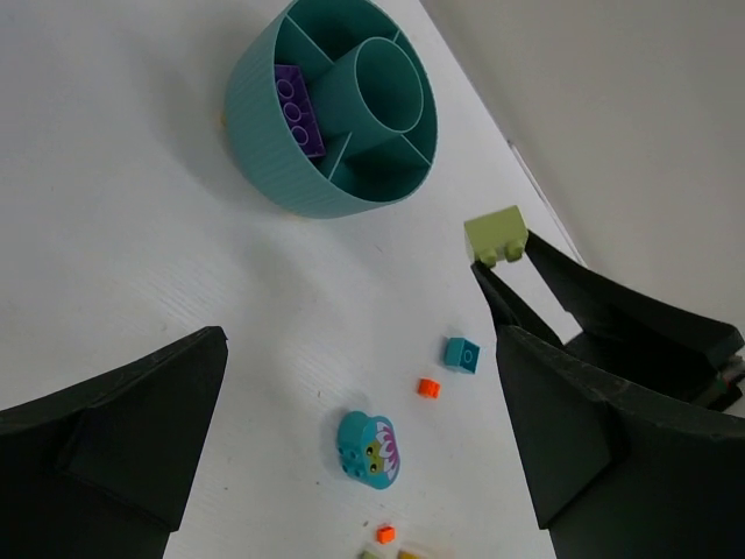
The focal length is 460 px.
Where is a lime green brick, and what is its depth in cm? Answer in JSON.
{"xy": [497, 235], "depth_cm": 25.6}
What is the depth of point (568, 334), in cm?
69.3
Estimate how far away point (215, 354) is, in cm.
14.3
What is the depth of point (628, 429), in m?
0.072
